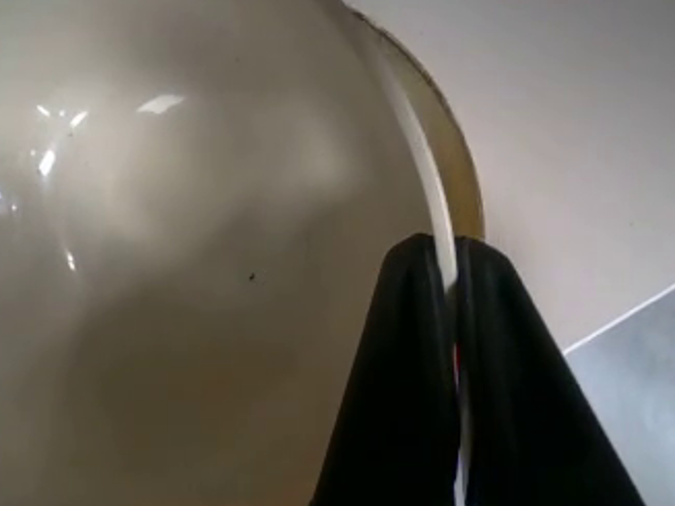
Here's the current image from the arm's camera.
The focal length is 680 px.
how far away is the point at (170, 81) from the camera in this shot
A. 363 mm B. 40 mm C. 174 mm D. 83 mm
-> C
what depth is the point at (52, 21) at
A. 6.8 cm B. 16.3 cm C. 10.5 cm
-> B
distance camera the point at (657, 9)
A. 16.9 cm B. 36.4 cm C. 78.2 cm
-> A
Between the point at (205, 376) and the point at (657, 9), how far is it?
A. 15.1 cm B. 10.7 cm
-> A
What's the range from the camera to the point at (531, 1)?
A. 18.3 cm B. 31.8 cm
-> A
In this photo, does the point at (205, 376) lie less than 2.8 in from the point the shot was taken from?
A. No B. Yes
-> A
